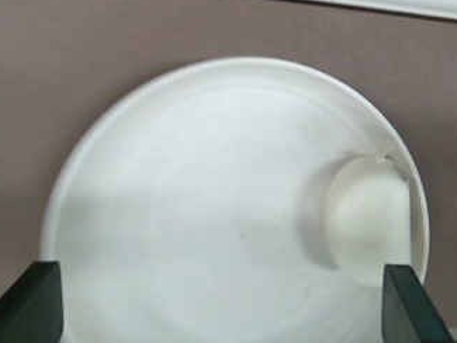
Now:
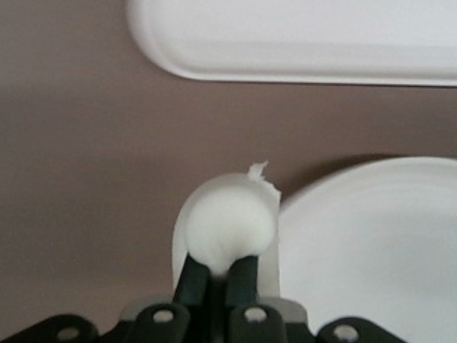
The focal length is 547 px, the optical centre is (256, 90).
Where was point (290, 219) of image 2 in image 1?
[137, 109]
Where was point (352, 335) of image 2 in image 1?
on the gripper
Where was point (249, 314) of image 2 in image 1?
on the gripper
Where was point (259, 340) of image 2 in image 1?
on the gripper
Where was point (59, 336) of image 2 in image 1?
on the gripper
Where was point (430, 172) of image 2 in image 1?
[275, 75]
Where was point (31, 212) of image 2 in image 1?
out of view
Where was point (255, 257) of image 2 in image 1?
on the gripper
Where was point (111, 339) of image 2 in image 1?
on the gripper
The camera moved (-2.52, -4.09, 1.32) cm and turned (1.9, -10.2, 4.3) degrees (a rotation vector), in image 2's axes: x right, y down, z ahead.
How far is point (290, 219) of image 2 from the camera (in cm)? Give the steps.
Match in image 1: (137, 109)
Lens distortion: small
Corrected for the turn = (137, 109) rotated by (-1.9, 10.2, -4.3) degrees = (238, 132)
Disparity in y = 132 − 219 = -87 px
Pixels from centre = 132 − 90 = 42 px
Depth = (focal length × move down − pixels from centre × move ahead) / disparity = (547 × (-4.09) − 42 × 1.32) / (-87) = (-2237.23 − 55.44) / (-87) = -2292.67 / (-87) = 26.4 cm
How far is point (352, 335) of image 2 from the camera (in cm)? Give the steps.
Match in image 1: it moves with the camera, so can't triangulate
Estimated depth ≈ 10.9 cm
